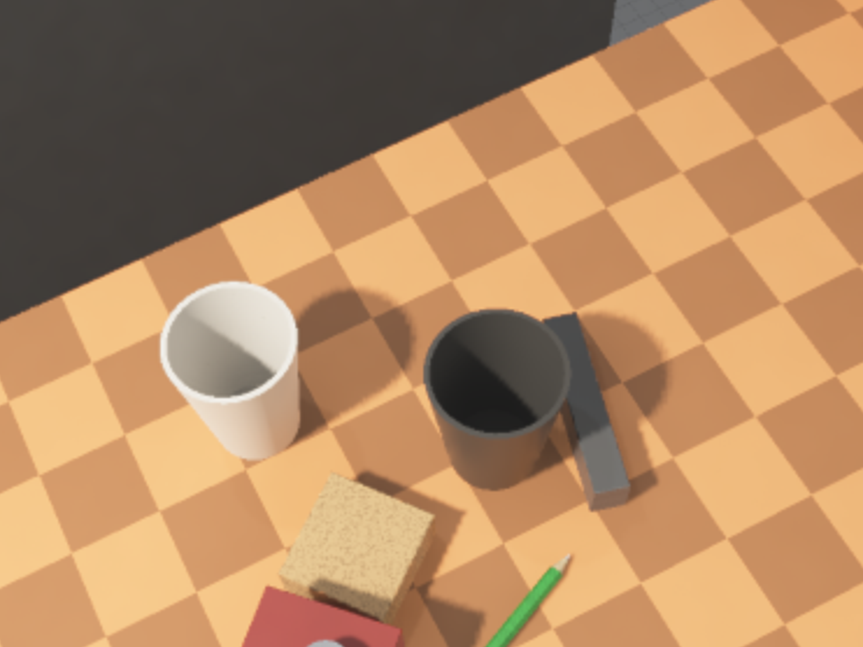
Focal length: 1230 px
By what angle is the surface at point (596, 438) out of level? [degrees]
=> 0
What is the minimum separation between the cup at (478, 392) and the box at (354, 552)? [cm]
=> 3.1
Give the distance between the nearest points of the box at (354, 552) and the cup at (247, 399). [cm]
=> 3.8
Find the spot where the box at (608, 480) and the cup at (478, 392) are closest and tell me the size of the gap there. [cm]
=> 1.4
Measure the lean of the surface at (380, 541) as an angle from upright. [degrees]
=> 90
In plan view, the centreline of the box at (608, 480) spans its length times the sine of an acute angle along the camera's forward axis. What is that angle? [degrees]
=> 78
